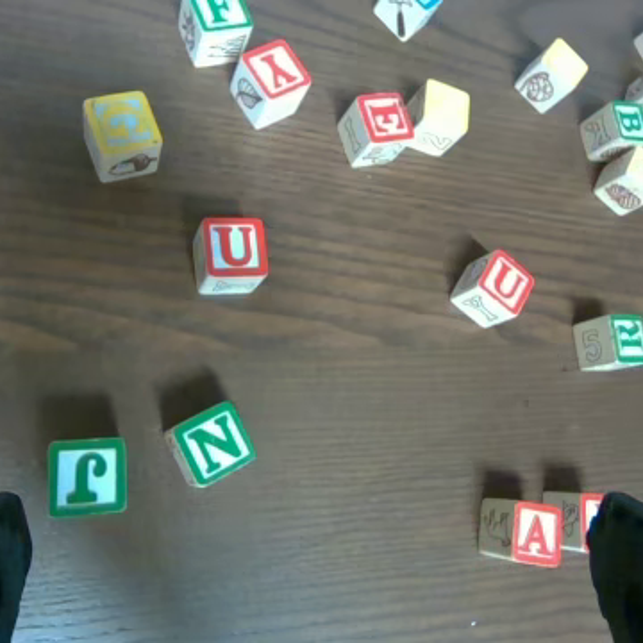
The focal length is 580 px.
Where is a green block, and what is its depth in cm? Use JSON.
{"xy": [211, 443], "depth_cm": 25.6}
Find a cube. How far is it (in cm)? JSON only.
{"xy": [270, 86], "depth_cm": 31.0}
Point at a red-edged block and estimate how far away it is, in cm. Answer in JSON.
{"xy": [536, 545], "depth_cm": 30.0}
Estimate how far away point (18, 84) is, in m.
0.296
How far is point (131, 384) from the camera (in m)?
0.280
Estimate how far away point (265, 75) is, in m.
0.311
